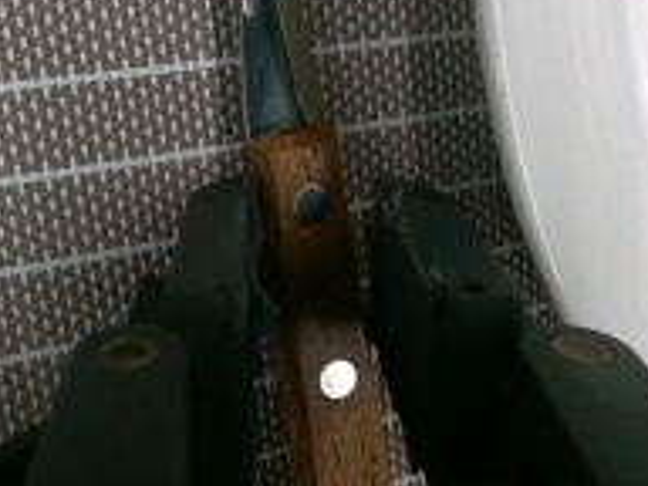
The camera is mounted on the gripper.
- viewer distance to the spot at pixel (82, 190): 10.1 cm.
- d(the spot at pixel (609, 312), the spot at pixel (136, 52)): 7.3 cm.
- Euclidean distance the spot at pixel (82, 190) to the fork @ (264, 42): 3.3 cm.
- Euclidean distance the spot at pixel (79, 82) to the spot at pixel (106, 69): 0.4 cm.
